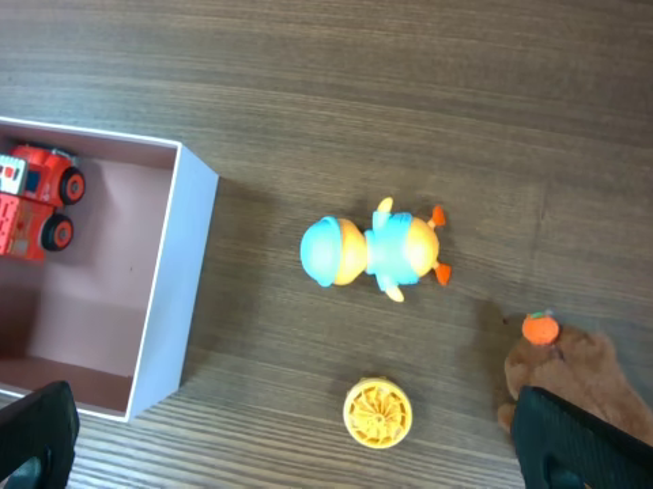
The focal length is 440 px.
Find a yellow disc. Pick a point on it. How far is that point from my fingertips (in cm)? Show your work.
Where the fingertips would meet: at (296, 405), depth ≈ 9.5 cm
Yellow disc: at (378, 416), depth ≈ 33.2 cm
Ahead = object depth - fingertip depth = 33.2 - 9.5 = 23.7 cm
Right of the fingertips ≈ 6.1 cm
Down from the fingertips ≈ 9.6 cm
Straight-line distance = √(ahead² + right² + down²) = √(23.7² + 6.1² + 9.6²) = 26.3 cm
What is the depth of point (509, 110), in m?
0.370
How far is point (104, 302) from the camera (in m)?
0.391
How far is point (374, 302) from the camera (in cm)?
36.7
